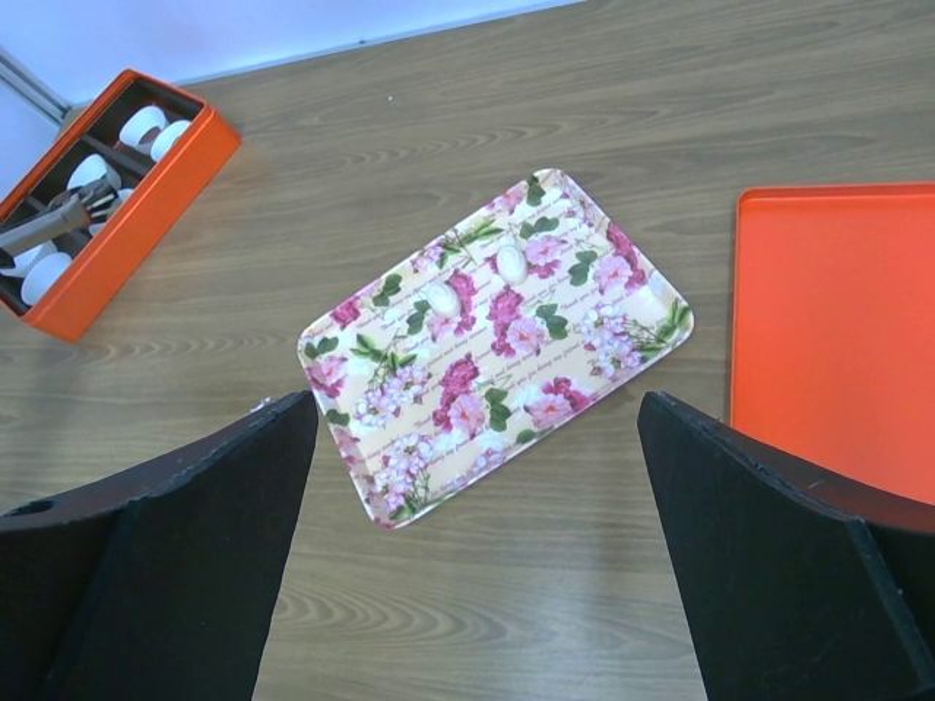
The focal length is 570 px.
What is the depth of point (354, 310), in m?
0.538
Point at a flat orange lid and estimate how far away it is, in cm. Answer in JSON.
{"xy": [834, 322], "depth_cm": 41.0}
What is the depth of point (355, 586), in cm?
44.4
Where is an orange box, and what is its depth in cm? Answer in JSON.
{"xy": [146, 240], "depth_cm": 66.2}
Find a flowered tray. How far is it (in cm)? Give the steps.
Location: (585, 307)
Endpoints: (335, 443), (631, 242)
Size in the image = √((631 - 335)² + (443 - 242)²) = 358 px
Physical size ≈ 29.8 cm
Distance from the camera = focal length × physical size / size in the image = 570 × 29.8 / 358 = 47.4 cm
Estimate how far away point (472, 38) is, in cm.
64.7
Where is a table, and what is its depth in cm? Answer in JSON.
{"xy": [585, 119], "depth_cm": 55.3}
